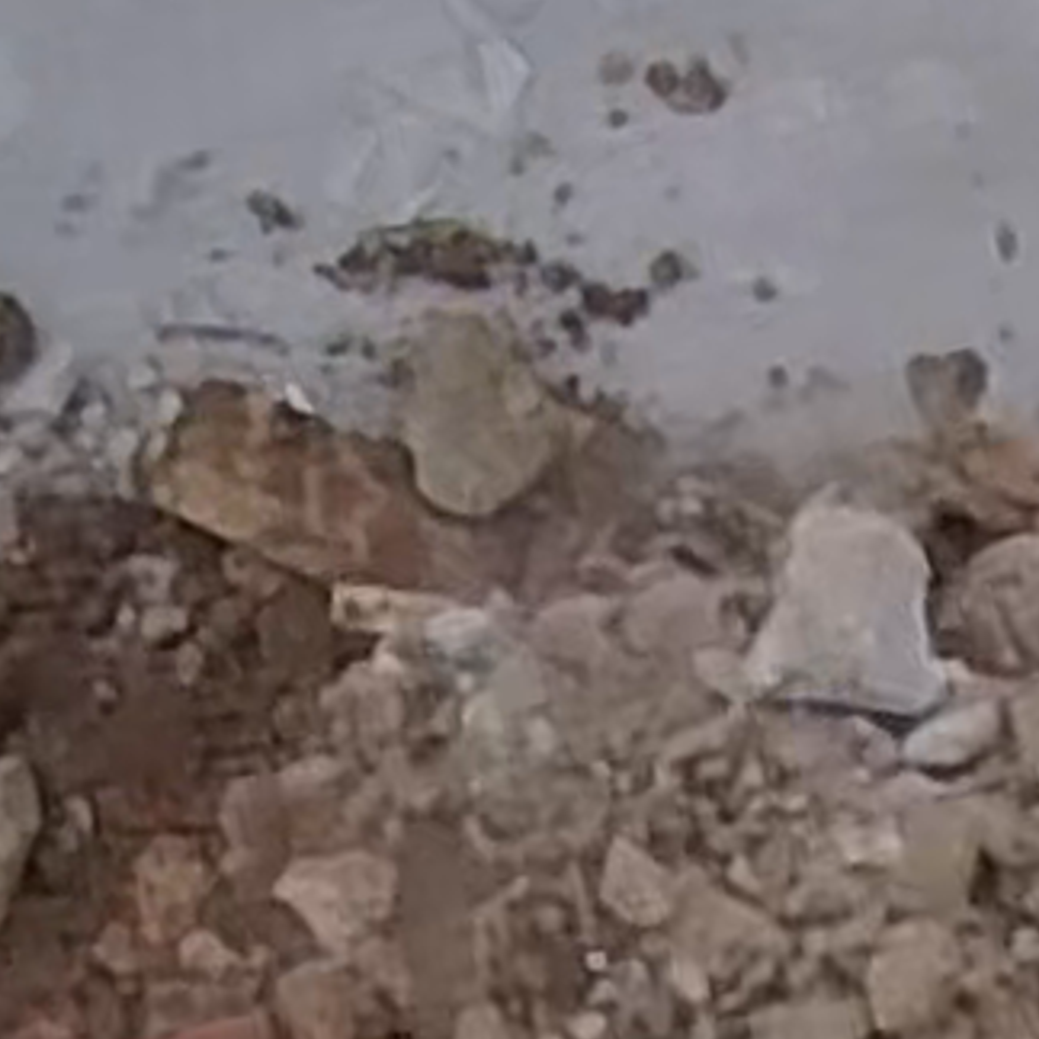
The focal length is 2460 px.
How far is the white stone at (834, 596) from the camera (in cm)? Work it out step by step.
Endpoints: (845, 503), (845, 709)
True span ≈ 6.9 cm
Span in pixels = 709 - 503 = 206 px
Distance = focal length · true span / span in pixels = 2460 · 6.9 / 206 = 82.4 cm
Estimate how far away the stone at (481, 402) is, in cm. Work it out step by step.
Endpoints: (478, 311), (478, 519)
True span ≈ 9.8 cm
Span in pixels = 519 - 311 = 208 px
Distance = focal length · true span / span in pixels = 2460 · 9.8 / 208 = 115.9 cm
